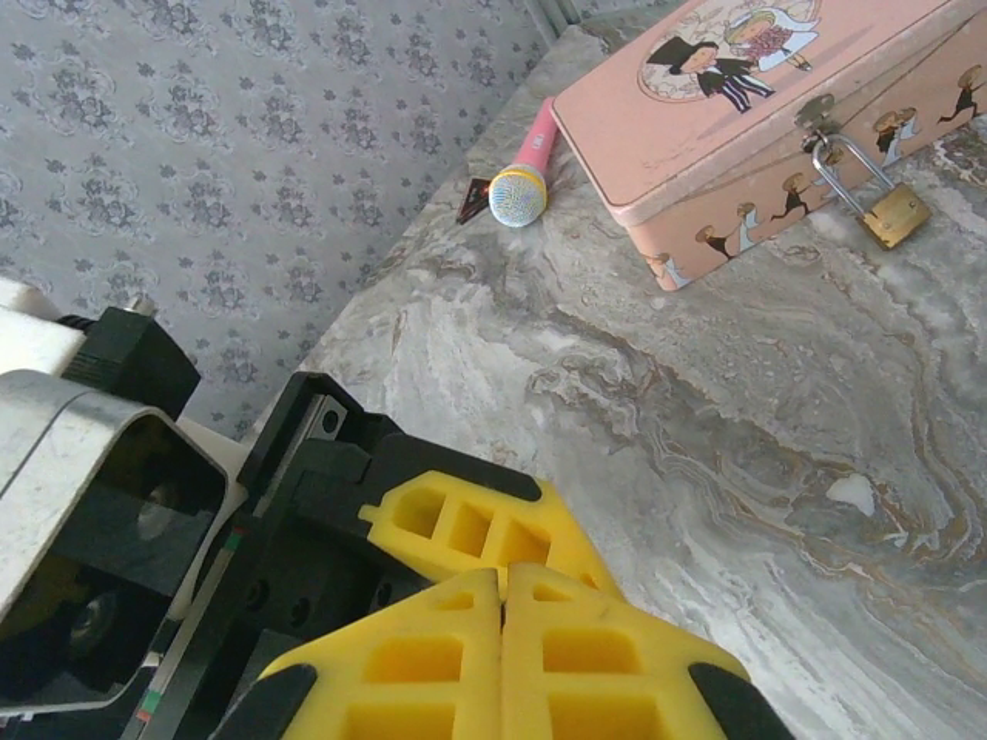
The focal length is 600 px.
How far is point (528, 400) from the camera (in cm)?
44.0
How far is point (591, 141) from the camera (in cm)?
42.0
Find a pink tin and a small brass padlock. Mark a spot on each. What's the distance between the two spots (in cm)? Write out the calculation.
Pink tin: pixel (687, 139), depth ≈ 36.5 cm
Small brass padlock: pixel (892, 219), depth ≈ 33.6 cm
Offset in the image plane ≈ 12.0 cm
Depth offset = 36.5 - 33.6 = 2.9 cm
Distance = sqrt(offset in the image plane^2 + depth offset^2) = sqrt(12.0^2 + 2.9^2) = 12.3 cm
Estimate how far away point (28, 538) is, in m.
0.078
